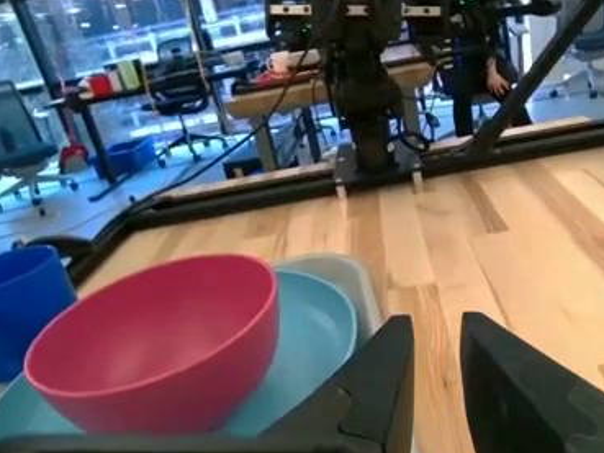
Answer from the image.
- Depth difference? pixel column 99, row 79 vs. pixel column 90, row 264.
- About 382cm.
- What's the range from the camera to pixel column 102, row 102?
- About 452cm.
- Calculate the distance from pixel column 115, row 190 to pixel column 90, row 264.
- About 413cm.
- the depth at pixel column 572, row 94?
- About 415cm.
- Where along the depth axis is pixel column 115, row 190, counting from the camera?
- About 465cm.
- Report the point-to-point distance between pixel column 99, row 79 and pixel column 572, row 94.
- About 384cm.
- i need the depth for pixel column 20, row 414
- About 40cm.
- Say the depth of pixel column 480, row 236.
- About 54cm.
